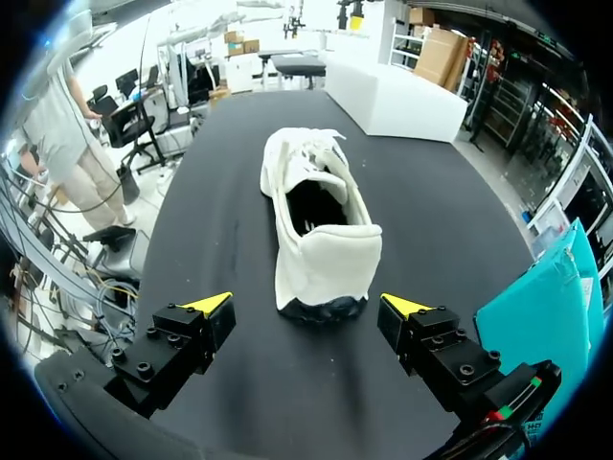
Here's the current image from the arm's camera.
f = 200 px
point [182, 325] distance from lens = 64 mm
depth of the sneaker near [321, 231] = 108 mm
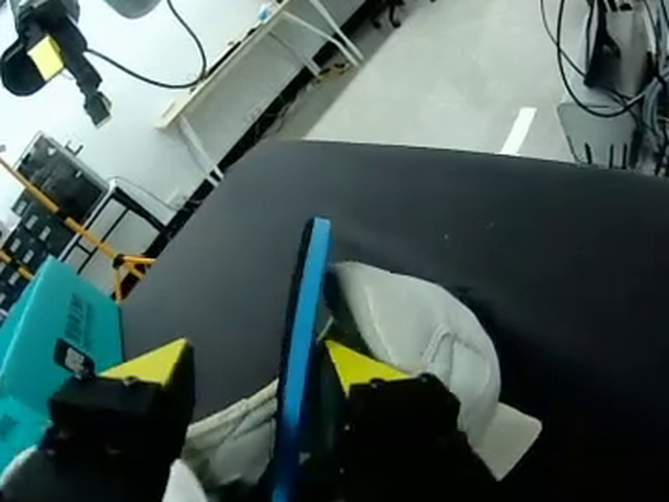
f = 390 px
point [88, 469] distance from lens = 59 mm
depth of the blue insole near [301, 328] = 105 mm
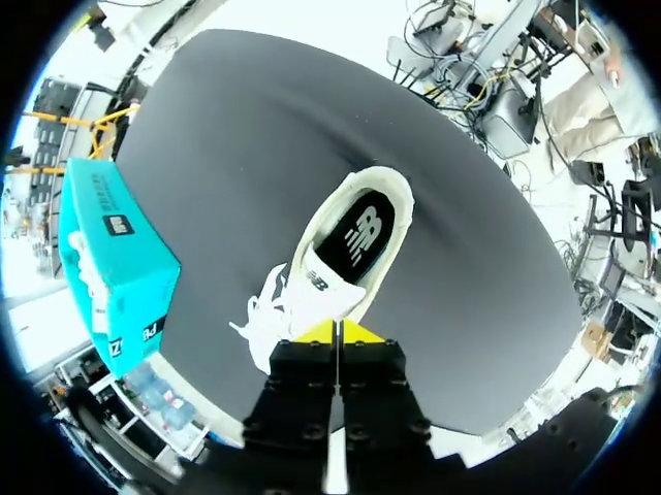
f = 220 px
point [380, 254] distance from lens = 198 mm
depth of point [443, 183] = 241 mm
